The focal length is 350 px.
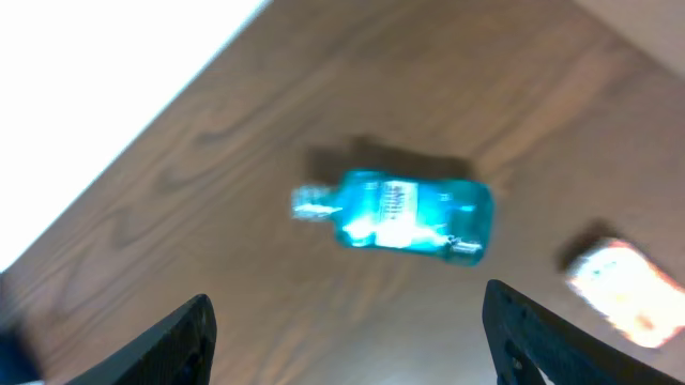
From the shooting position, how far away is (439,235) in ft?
0.995

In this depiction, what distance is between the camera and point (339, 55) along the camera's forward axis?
39.2cm

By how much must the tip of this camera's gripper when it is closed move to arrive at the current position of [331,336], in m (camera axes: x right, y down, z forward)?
(-0.008, 0.117, 0.265)

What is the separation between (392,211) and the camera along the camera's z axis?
1.011ft

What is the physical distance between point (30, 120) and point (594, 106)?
54.0cm

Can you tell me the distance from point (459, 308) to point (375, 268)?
89 millimetres

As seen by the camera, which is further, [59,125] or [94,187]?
[94,187]

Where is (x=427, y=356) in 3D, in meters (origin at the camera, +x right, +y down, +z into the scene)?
(0.086, 0.162, 0.336)

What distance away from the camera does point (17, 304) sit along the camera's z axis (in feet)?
1.508

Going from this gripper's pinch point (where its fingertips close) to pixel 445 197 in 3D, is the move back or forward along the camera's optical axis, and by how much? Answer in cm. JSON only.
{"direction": "forward", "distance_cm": 21.1}

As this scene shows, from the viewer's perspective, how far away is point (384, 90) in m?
0.375

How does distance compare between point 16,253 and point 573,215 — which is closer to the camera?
point 573,215

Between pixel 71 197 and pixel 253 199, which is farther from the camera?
pixel 71 197

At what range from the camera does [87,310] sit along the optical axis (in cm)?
43.3

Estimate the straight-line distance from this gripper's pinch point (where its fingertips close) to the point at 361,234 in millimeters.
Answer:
221

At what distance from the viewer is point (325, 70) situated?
394mm

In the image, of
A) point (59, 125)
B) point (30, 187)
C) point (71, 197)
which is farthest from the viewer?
point (71, 197)

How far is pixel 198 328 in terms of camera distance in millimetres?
88

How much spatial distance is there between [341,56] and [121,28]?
0.717 feet

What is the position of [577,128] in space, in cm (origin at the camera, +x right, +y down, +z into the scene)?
(22.7, -5.9, 32.7)

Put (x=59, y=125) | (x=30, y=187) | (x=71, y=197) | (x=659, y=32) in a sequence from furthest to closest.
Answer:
(x=71, y=197), (x=30, y=187), (x=59, y=125), (x=659, y=32)

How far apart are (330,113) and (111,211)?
12.07 inches

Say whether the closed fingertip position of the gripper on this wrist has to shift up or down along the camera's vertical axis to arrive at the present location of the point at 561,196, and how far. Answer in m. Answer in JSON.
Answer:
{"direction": "up", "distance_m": 0.030}

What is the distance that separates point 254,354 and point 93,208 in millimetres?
284

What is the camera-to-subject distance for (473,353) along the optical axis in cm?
32.7

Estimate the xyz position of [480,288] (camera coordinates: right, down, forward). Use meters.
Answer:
(0.135, 0.094, 0.332)

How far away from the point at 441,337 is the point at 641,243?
0.197 m
